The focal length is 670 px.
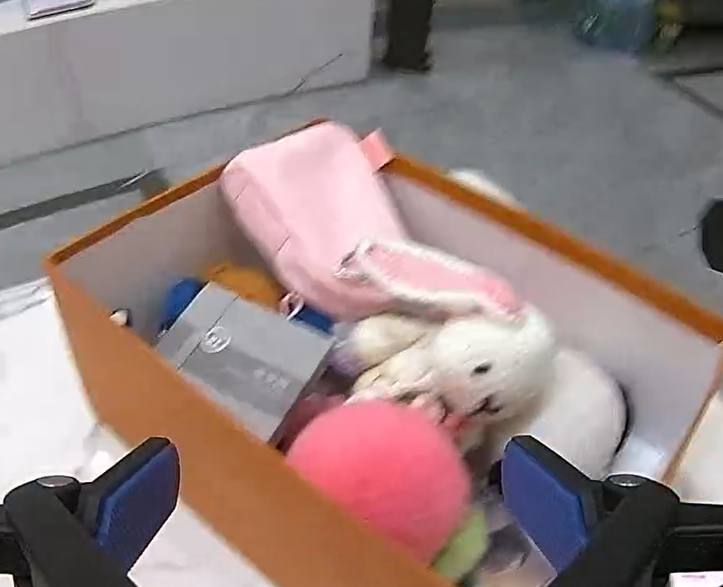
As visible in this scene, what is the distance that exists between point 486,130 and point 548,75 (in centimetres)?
50.1

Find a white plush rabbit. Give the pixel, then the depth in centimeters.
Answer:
[485,356], 29.7 centimeters

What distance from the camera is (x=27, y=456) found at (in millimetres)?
318

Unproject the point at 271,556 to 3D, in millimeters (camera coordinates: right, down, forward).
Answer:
(-39, 117, 279)

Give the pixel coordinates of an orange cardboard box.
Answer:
(198,436)

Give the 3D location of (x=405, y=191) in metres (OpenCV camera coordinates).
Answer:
(0.026, -0.060, 0.392)

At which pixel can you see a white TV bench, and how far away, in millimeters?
(28, 78), 1223 millimeters

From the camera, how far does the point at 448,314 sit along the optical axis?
31.9 cm

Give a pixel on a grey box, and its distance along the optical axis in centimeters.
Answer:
(243, 365), 31.5 centimeters

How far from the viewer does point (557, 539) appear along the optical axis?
0.357 ft

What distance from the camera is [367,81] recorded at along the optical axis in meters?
1.629

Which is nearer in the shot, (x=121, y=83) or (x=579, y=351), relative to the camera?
(x=579, y=351)

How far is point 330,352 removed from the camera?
325mm

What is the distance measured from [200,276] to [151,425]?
0.107m

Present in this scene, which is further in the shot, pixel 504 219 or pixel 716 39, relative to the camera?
pixel 716 39

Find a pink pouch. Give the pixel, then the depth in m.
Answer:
(306, 221), 0.349 m

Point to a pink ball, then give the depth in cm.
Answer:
(382, 481), 24.3 cm

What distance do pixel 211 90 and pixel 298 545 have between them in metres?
1.353

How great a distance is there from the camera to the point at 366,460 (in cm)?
24.6

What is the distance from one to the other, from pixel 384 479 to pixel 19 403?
8.83 inches

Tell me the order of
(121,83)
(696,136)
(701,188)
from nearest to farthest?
1. (121,83)
2. (701,188)
3. (696,136)

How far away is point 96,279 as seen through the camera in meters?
0.315

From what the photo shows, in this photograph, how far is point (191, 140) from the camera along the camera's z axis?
4.516ft
